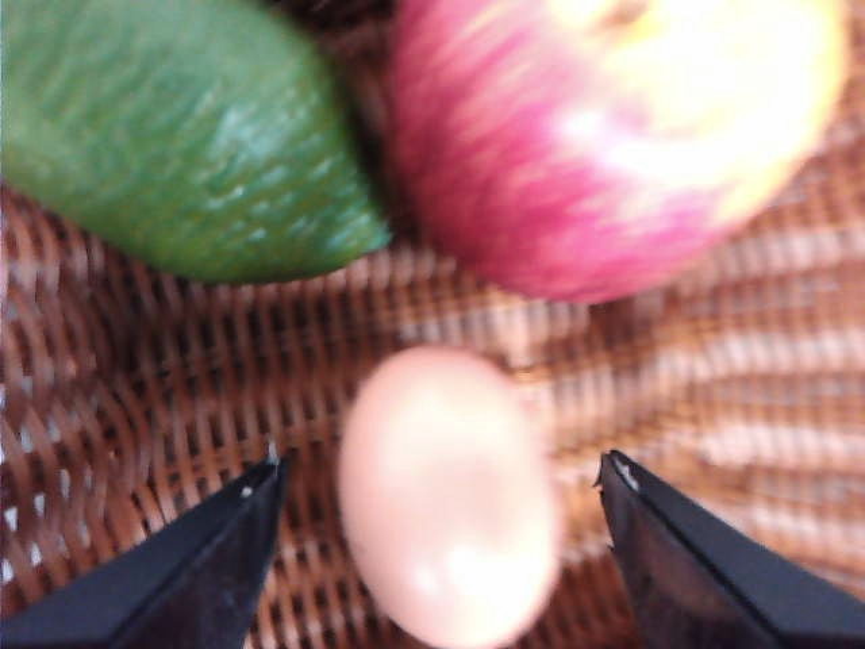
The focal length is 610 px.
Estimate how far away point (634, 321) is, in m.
0.16
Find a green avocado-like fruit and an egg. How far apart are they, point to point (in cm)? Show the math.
Green avocado-like fruit: at (181, 127), depth: about 9.1 cm
Egg: at (449, 503), depth: about 10.8 cm
Difference in the image plane: about 7.2 cm
Depth difference = 10.8 - 9.1 = 1.7 cm
Distance = sqrt(difference in the image plane^2 + depth difference^2) = sqrt(7.2^2 + 1.7^2) = 7.4 cm
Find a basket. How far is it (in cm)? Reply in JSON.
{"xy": [152, 384], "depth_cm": 13.7}
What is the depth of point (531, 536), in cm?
11.3
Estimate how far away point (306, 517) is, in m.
0.14
